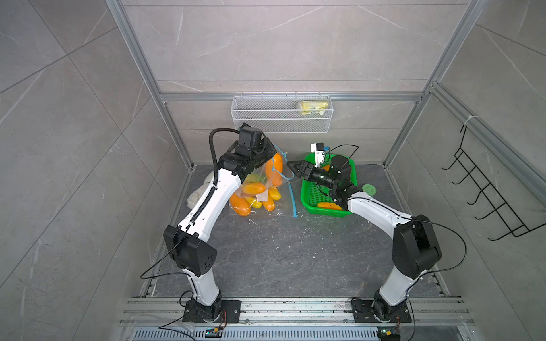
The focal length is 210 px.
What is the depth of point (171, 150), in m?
1.064
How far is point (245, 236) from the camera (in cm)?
94.3
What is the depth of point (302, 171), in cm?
72.2
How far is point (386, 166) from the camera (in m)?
1.265
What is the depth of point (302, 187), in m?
0.992
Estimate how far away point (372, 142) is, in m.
1.153
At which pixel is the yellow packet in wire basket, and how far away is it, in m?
(304, 104), 0.871 m
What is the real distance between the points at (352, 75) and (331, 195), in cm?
54.7
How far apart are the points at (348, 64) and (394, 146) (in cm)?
55.7
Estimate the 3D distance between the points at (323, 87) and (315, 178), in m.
0.448
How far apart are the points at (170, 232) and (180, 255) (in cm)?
7.4
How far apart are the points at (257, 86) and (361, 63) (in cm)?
44.0
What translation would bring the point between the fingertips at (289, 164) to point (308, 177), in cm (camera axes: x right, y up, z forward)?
6.1, -5.3, -7.2
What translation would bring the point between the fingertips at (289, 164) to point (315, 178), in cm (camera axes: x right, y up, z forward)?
8.8, -5.6, -6.2
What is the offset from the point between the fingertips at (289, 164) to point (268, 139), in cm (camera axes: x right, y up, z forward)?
-7.8, 7.3, -11.1
